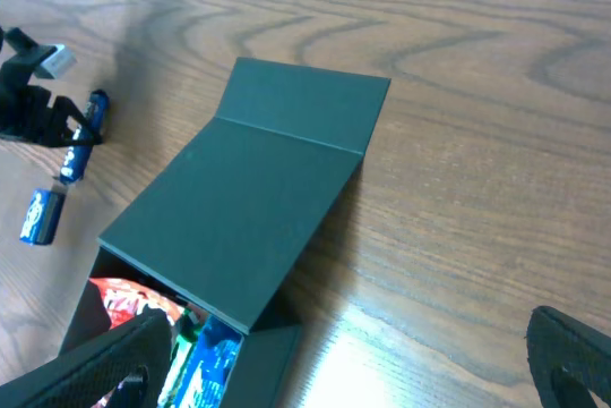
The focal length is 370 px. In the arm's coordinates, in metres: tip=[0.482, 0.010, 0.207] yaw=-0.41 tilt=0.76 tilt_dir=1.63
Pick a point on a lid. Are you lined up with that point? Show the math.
Lid: at (215, 228)
Where the gripper would land if lowered straight down: (453, 306)
Gap right in the image ≈ -0.197 m
Gap up in the image ≈ 0.064 m
Image right, in the arm's axes = (cos(yaw), sin(yaw)) = (cos(-0.41), sin(-0.41)) = (0.917, -0.399)
Image up, in the arm's axes = (-sin(yaw), cos(yaw)) = (0.399, 0.917)
Move = gap right × image right + gap up × image up = -0.197 × (0.917, -0.399) + 0.064 × (0.399, 0.917) = (-0.155, 0.137) m
Target = tip + move = (0.482, 0.010) + (-0.155, 0.137) = (0.327, 0.147) m
Length of the move = √((-0.155)² + 0.137²) = 0.207 m
Lined up (within 0.02 m)? 0.207 ≥ 0.02, so no
